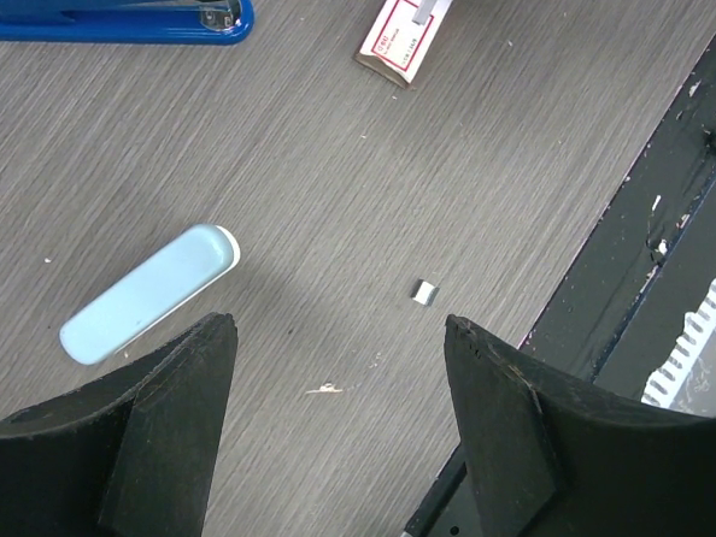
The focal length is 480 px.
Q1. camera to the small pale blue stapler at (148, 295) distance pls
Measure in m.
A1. 0.24

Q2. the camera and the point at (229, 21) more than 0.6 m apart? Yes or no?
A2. no

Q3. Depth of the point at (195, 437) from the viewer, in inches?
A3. 4

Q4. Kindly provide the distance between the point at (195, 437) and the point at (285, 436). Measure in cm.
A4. 21

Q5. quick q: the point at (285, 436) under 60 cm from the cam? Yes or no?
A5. yes

